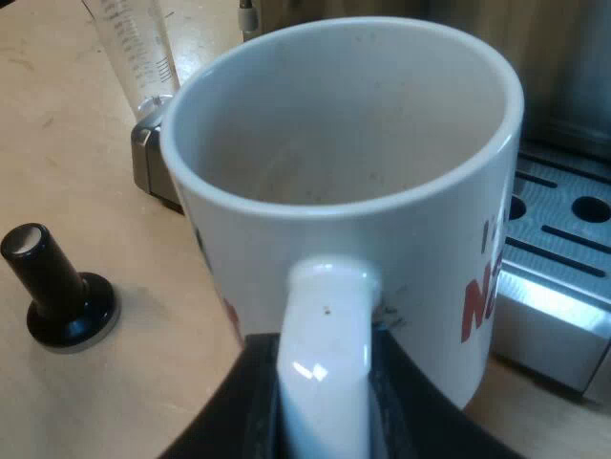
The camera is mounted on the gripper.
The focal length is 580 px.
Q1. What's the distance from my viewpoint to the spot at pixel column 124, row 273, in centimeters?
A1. ~37.3 centimeters

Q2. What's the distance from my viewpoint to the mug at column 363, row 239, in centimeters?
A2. ~11.3 centimeters

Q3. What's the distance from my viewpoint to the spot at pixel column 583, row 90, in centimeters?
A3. ~31.5 centimeters

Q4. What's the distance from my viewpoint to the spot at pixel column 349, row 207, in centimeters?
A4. ~11.0 centimeters

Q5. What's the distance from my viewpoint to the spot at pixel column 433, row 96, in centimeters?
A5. ~16.3 centimeters

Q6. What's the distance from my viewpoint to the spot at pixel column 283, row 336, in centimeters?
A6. ~10.2 centimeters

